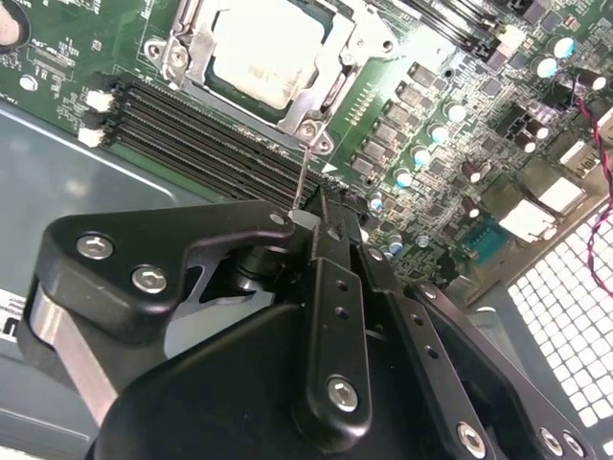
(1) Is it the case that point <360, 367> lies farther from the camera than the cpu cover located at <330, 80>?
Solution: No
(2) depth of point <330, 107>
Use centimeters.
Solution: Roughly 18.4 cm
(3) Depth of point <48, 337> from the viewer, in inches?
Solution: Roughly 2.8 in
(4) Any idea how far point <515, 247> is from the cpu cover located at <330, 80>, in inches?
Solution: Roughly 5.2 in
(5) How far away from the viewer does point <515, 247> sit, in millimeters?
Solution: Roughly 204 mm
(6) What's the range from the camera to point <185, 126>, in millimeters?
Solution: Roughly 196 mm
